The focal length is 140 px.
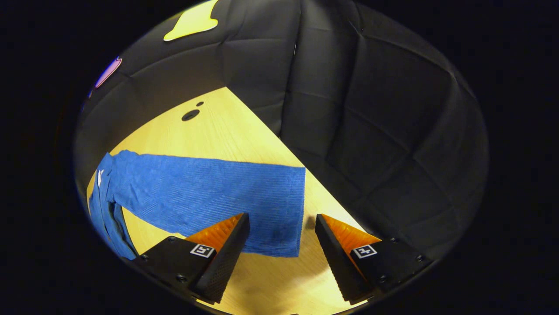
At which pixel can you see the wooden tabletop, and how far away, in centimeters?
(227, 127), 24.9 centimeters

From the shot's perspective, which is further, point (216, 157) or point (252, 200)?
point (216, 157)

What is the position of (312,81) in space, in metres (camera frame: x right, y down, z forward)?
(0.126, -0.354, 0.446)

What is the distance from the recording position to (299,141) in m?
0.729

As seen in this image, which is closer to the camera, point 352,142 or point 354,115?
point 354,115

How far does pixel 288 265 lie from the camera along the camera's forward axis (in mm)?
106

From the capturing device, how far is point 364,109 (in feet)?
1.270

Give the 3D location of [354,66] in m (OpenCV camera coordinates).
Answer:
(0.244, -0.357, 0.303)

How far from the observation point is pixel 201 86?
0.353m

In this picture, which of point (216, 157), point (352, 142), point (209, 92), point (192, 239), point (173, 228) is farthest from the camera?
point (352, 142)

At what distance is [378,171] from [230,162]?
0.531 meters

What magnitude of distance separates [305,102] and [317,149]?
280 mm

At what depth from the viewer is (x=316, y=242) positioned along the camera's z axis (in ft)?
0.400

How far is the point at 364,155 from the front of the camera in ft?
1.586

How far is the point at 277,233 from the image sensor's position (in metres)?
0.131

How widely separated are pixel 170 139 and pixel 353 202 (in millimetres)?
799

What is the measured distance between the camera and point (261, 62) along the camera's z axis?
1.263 ft

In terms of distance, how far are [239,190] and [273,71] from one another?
52.9cm
